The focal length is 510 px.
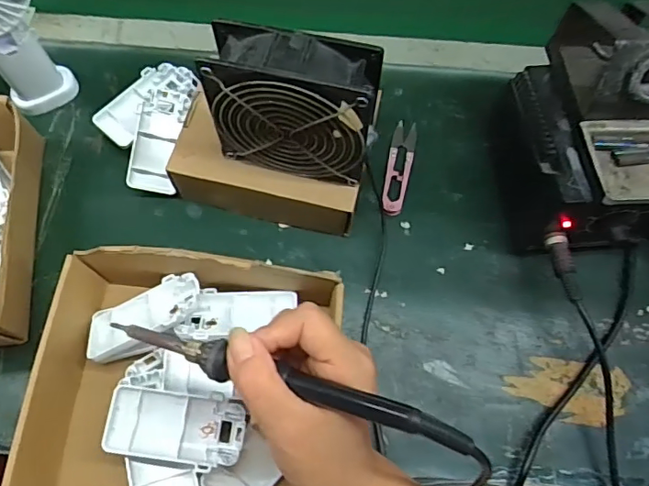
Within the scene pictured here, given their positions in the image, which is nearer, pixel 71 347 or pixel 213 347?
pixel 213 347

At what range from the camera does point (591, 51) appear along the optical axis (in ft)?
1.526

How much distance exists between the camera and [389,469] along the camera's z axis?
0.314 m

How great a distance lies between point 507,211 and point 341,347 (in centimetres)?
25.5

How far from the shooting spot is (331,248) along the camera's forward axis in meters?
0.463

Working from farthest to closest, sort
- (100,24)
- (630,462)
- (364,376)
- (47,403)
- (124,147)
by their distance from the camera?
1. (100,24)
2. (124,147)
3. (630,462)
4. (47,403)
5. (364,376)

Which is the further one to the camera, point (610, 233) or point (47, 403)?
point (610, 233)

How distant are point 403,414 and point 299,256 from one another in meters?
0.226

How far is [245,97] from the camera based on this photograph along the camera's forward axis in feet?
1.153

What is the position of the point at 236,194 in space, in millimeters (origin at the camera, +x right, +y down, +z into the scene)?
(-78, -43, 450)

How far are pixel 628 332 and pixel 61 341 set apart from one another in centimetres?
45.8

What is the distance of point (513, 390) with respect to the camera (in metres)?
0.424

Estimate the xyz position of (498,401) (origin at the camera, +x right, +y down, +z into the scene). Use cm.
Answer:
(13.8, 12.6, 42.0)

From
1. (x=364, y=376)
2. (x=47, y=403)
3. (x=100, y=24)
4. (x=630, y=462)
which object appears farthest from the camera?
(x=100, y=24)

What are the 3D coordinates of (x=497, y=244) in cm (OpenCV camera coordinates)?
(15.4, 0.1, 47.0)

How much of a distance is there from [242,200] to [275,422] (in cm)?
23.7

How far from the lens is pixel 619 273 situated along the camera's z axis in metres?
0.464

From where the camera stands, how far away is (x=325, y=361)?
0.271 m

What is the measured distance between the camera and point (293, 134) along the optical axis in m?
0.376

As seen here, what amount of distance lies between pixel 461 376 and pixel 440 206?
0.156 meters

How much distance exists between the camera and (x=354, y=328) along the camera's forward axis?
1.429ft

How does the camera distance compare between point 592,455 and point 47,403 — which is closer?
point 47,403

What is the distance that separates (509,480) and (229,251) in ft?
0.953
